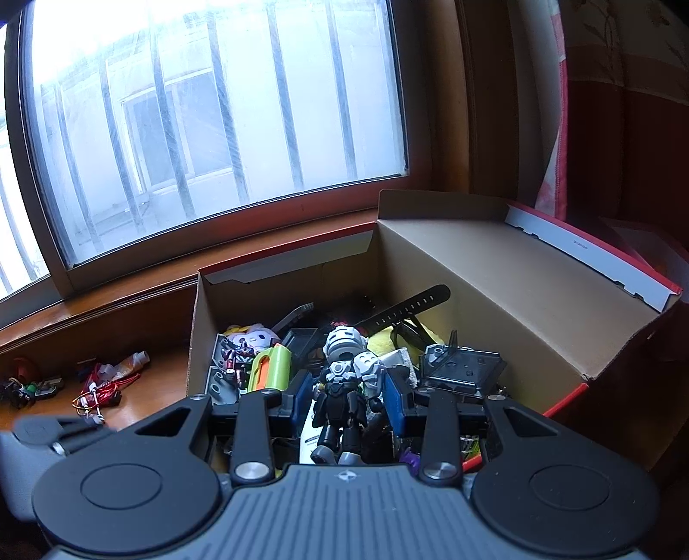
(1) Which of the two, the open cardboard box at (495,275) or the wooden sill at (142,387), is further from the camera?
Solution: It's the wooden sill.
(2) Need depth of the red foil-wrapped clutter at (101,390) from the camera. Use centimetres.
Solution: Approximately 34.8cm.
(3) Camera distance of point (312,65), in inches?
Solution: Maybe 20.0in.
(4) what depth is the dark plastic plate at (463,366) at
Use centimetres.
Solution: About 22.3cm.
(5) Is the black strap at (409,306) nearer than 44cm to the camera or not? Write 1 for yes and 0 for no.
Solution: 1
